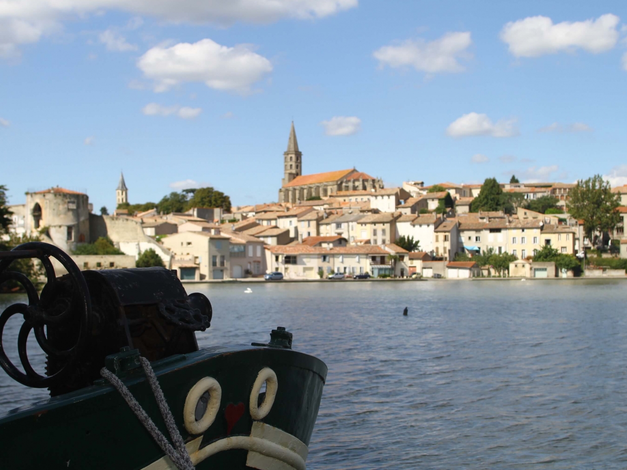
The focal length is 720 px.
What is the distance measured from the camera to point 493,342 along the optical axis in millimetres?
24996

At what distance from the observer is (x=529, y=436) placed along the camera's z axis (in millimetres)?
11637

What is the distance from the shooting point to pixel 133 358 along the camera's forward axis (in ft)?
15.2

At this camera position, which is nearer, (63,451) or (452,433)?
(63,451)

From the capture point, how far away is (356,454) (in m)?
10.7

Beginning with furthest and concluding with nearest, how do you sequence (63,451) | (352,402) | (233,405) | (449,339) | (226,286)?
(226,286)
(449,339)
(352,402)
(233,405)
(63,451)

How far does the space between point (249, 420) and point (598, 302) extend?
44.8 metres

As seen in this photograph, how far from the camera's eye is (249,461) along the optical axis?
5.48 m

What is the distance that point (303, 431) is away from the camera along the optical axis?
245 inches

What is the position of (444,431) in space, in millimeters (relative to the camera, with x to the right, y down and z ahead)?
(2195, 3288, 12090)

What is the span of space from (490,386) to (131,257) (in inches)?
2388

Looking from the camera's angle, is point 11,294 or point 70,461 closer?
point 70,461

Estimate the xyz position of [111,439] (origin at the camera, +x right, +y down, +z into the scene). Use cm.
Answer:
(-123, 124, 446)

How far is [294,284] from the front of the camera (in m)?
76.9

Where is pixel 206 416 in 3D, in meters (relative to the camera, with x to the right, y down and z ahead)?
(-0.71, 1.22, 4.89)

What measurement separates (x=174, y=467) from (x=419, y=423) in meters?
8.55

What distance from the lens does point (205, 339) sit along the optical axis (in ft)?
87.3

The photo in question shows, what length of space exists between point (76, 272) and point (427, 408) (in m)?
10.4

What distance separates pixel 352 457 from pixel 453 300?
3999 centimetres

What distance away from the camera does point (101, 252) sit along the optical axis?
73614mm

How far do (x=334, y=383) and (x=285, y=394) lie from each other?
1119cm

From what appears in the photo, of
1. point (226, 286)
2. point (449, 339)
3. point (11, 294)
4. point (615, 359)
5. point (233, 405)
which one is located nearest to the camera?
point (233, 405)

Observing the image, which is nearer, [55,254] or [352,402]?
[55,254]
